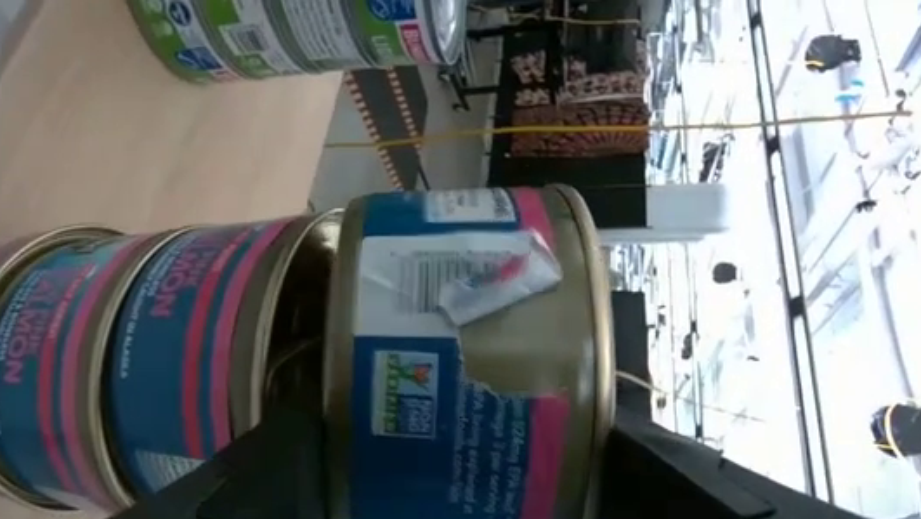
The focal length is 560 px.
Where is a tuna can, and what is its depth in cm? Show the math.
Location: (469, 405)
Edge pixels: (326, 386), (611, 386)
Apparent size = 611 - 326 = 285 px
True size ~ 4.5 cm
Distance = focal length * true size / apparent size = 560 * 4.5 / 285 = 8.8 cm
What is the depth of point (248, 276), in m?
0.120
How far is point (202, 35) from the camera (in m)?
0.233
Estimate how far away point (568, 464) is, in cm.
8.8
